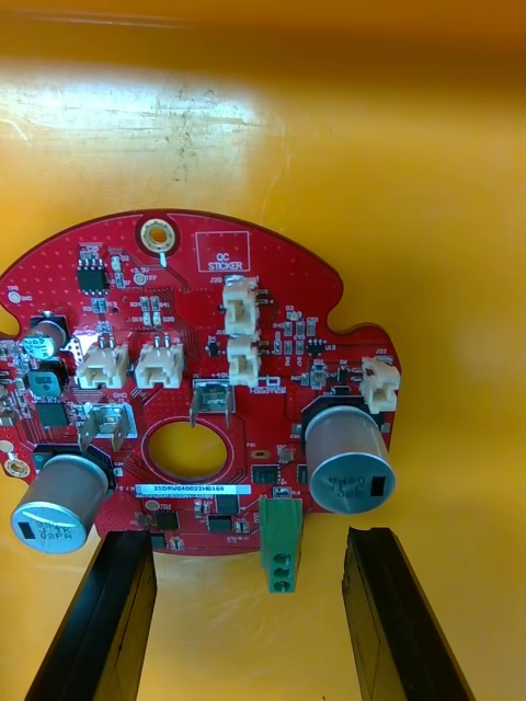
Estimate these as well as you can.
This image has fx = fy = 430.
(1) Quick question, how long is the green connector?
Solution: 2.2 cm.
